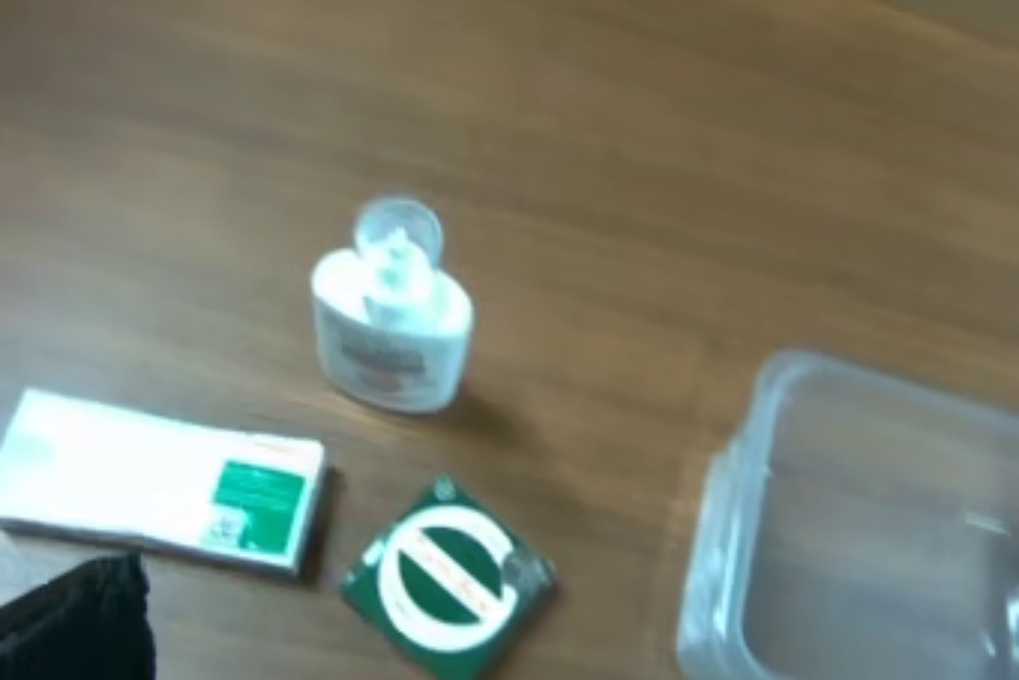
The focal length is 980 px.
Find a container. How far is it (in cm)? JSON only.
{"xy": [864, 594], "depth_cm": 45.6}
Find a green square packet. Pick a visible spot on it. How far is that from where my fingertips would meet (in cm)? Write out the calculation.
Where the fingertips would meet: pixel (615, 606), depth: about 9.5 cm
Green square packet: pixel (445, 588), depth: about 39.0 cm
Ahead = object depth - fingertip depth = 39.0 - 9.5 = 29.5 cm
Right of the fingertips: about -7.1 cm
Down from the fingertips: about 9.7 cm
Total distance = sqrt(ahead^2 + right^2 + down^2) = sqrt(29.5^2 + (-7.1)^2 + 9.7^2) = 31.9 cm
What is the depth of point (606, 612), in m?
0.43
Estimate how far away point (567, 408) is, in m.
0.47
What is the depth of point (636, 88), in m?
0.57
